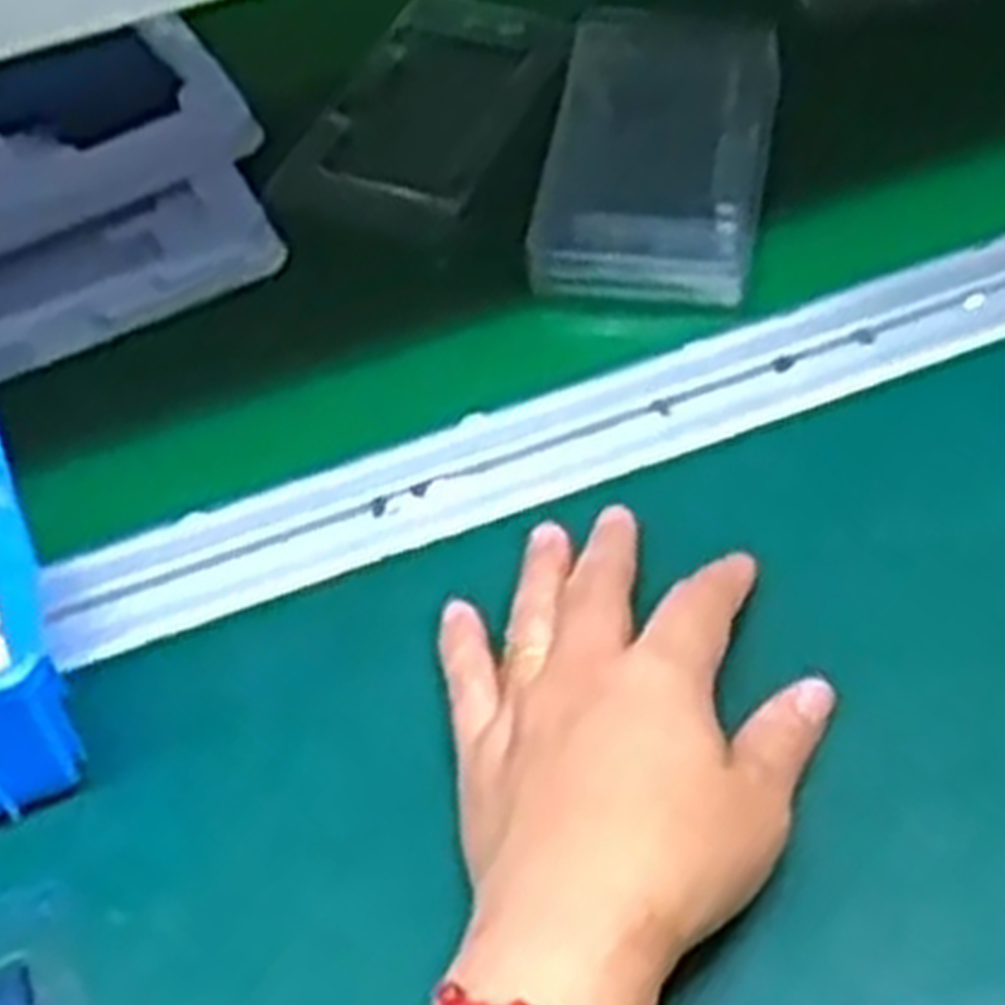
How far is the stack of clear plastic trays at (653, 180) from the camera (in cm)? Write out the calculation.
Opposite edges: (653, 10), (653, 308)
Real span ≈ 10.7 cm
Apparent span = 308 - 10 = 298 px
Focal length ≈ 1820 px
Distance from the camera = focal length × real span / apparent span = 1820 × 10.7 / 298 = 65.3 cm
